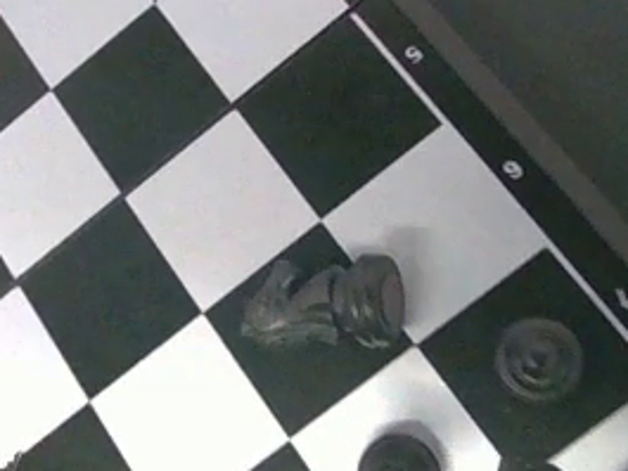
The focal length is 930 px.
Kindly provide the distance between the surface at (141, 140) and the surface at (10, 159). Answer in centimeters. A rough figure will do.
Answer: 3
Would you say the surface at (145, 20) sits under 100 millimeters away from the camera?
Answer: no
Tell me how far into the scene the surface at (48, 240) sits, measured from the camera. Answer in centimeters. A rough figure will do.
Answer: 20
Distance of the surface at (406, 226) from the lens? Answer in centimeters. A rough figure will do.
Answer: 19
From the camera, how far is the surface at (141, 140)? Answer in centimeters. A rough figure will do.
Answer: 20
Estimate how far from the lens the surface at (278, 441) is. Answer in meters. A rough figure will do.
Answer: 0.19
